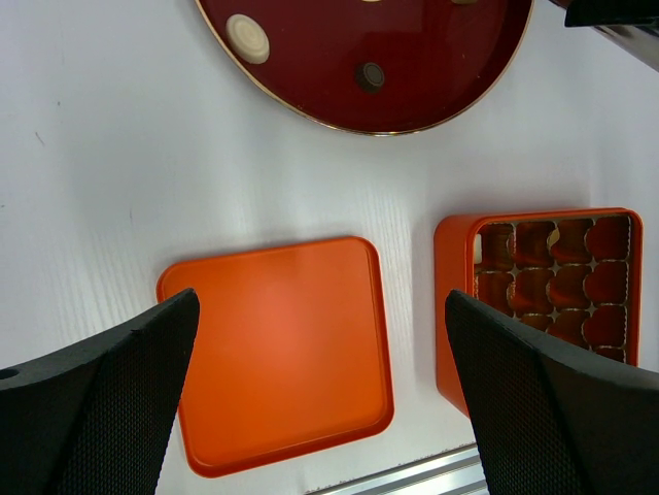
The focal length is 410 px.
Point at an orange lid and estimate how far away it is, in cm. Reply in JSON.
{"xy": [289, 378], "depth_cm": 35.4}
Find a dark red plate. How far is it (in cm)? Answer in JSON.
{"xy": [440, 52], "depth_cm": 35.7}
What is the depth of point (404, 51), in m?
0.349
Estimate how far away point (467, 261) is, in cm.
33.3
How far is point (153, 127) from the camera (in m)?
0.307
